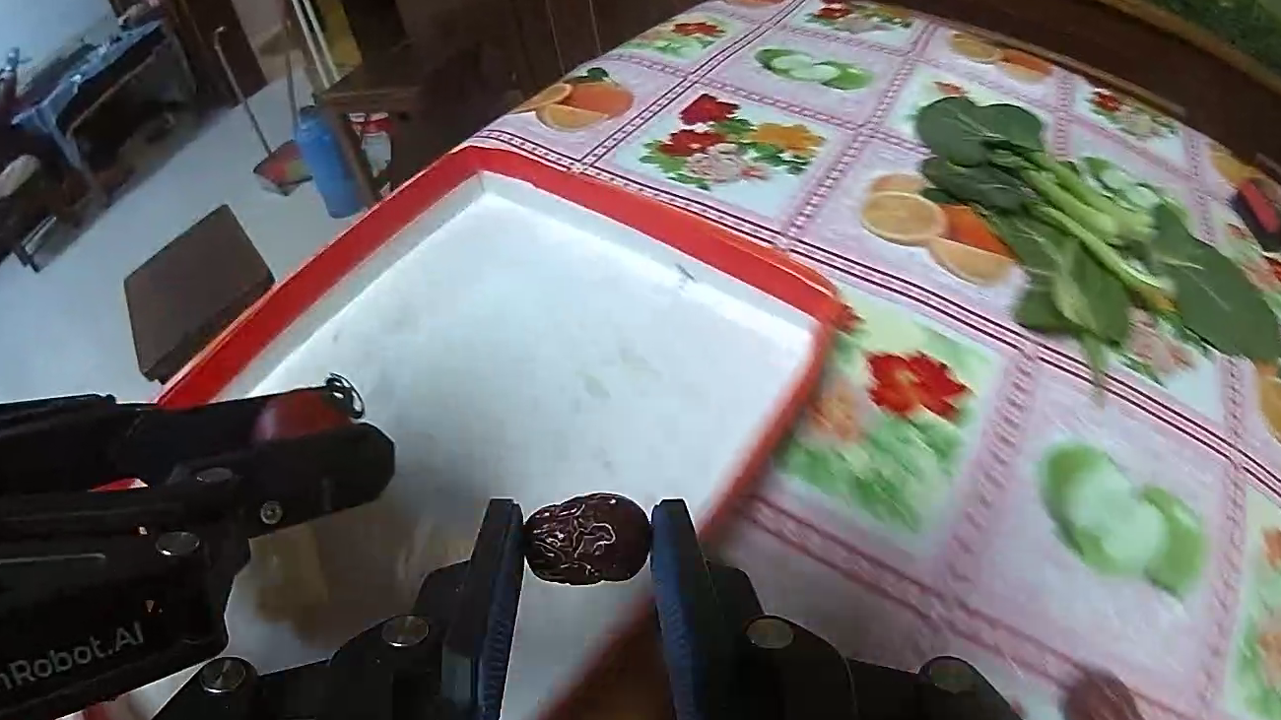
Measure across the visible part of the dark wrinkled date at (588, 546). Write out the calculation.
Physical span ≈ 1.8 cm
Opposite edges: (582, 496), (593, 586)
Span in the image = √((593 − 582)² + (586 − 496)²) = 91 px
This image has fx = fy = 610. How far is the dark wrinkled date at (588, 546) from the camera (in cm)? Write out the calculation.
Distance = focal length × physical span ÷ span in the image = 610 × 1.8 ÷ 91 = 12.1 cm
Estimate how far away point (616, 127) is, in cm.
34.1
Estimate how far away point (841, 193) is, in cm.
27.7
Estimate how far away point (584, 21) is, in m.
1.243
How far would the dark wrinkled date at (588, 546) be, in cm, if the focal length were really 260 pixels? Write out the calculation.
Distance = focal length × physical span ÷ span in the image = 260 × 1.8 ÷ 91 = 5.1 cm
